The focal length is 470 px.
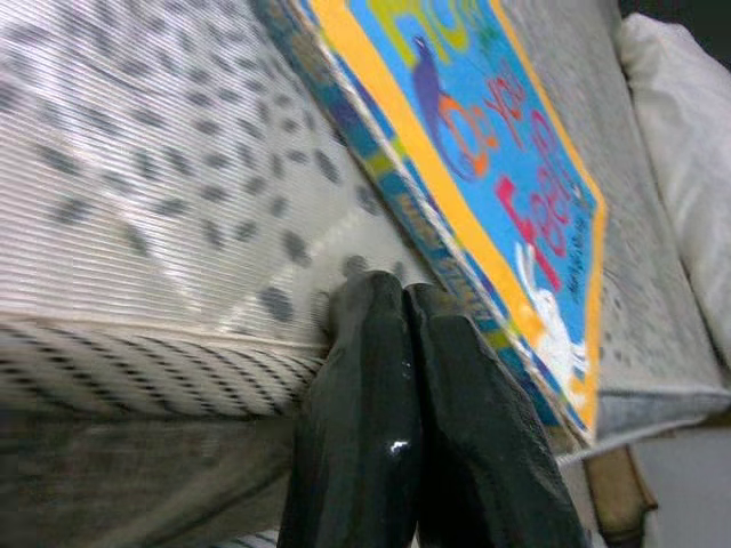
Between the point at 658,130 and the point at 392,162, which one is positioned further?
the point at 658,130

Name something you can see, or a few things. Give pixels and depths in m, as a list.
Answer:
- mattress [137,172]: 0.079 m
- colourful book [492,172]: 0.161 m
- white pillow [673,148]: 0.752 m

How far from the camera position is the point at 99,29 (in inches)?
3.29

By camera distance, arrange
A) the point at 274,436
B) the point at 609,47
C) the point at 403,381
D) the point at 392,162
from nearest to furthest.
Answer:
the point at 403,381, the point at 274,436, the point at 392,162, the point at 609,47

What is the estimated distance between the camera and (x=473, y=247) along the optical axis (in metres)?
0.133

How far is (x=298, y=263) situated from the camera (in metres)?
0.098

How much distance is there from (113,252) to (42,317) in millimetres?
14

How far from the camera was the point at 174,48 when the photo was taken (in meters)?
0.095

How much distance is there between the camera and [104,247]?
7.1cm

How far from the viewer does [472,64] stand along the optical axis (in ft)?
0.596

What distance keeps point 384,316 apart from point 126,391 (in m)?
0.040

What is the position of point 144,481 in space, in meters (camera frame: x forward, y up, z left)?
(0.070, -0.032, 0.034)

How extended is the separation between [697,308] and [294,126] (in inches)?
28.20

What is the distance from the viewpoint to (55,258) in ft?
0.215

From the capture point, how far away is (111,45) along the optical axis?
0.084 metres

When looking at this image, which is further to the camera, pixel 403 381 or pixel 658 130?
pixel 658 130

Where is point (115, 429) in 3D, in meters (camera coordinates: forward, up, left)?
(0.068, -0.023, 0.037)

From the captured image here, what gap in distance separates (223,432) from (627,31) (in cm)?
101.0
